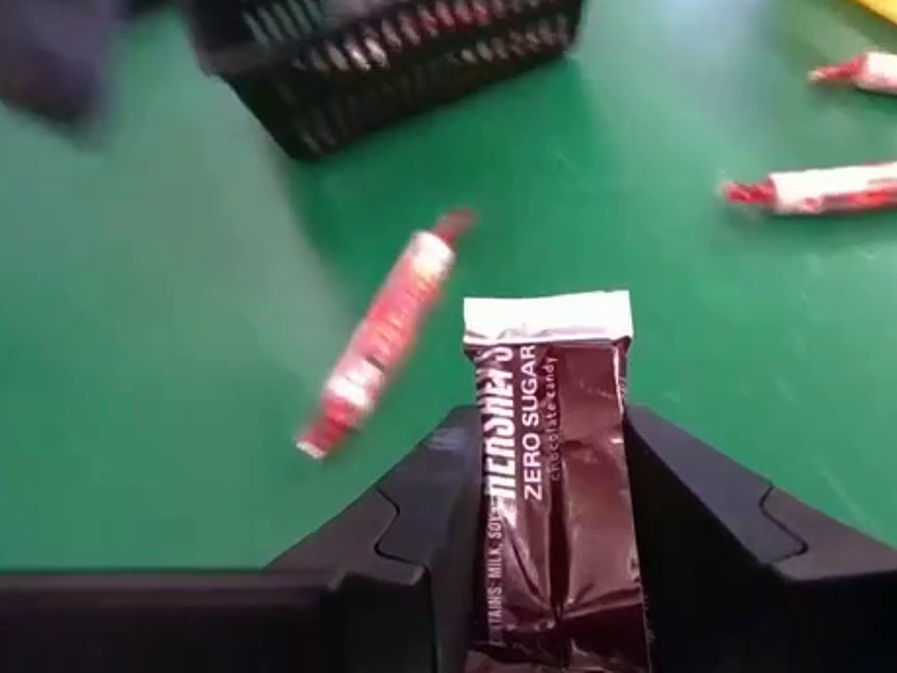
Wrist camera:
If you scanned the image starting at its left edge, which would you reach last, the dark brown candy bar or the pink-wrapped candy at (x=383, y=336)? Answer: the dark brown candy bar
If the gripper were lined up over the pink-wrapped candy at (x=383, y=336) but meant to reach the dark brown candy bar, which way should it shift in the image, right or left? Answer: right
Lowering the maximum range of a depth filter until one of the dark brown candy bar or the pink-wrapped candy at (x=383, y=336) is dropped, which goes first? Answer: the pink-wrapped candy
